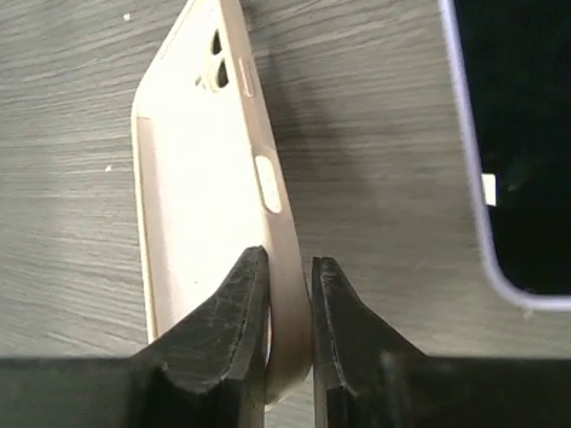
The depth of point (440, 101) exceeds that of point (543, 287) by 23 millimeters.
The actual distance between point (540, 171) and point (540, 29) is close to 36 millimeters.
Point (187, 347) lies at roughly 85 millimeters from the camera.
